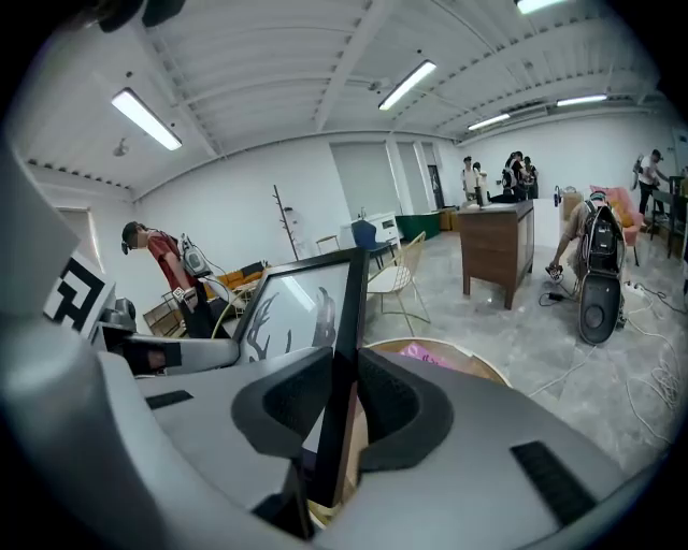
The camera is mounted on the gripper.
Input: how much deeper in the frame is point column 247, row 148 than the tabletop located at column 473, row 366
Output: 1.89 meters
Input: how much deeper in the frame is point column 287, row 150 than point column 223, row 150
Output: 0.58 meters
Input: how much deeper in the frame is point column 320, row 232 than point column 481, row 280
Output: 1.74 meters
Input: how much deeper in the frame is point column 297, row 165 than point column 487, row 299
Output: 1.59 meters
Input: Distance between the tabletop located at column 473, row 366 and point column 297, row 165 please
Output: 3.50 meters
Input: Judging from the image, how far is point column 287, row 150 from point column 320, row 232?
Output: 1.73 meters
